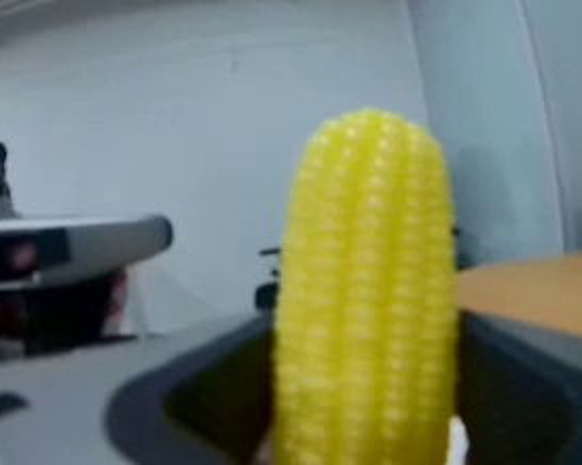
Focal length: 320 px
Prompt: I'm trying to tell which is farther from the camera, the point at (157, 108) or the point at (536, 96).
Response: point at (157, 108)

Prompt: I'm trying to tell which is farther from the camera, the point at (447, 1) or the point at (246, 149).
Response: point at (246, 149)

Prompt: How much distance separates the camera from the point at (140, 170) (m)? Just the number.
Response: 2.27

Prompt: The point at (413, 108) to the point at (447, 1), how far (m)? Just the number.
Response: 0.87

